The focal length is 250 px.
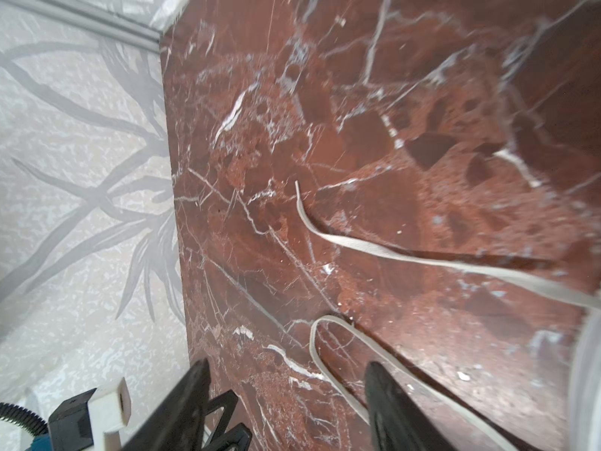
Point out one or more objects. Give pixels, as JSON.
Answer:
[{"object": "looped lace", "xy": [316, 351]}]

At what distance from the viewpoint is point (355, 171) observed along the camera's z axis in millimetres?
222

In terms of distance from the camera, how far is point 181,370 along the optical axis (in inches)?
22.74

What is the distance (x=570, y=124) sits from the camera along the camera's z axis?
0.14 meters

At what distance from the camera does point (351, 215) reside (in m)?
0.23

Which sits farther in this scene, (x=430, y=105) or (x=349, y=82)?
(x=349, y=82)

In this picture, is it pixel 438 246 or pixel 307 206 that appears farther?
pixel 307 206

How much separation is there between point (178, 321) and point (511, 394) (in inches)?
23.19

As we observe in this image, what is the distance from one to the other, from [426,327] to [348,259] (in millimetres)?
77

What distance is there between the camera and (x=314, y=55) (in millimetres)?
238

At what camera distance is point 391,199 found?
0.20 m

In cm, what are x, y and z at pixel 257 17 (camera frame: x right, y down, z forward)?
(-4.9, -21.9, 28.4)

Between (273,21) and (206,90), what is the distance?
15.2cm

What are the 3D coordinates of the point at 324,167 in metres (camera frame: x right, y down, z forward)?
(0.022, -0.051, 0.243)

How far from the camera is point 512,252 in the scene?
0.16m

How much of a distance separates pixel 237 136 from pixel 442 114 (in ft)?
0.78

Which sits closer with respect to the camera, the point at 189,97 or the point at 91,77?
the point at 189,97

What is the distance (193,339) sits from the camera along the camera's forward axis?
497 millimetres
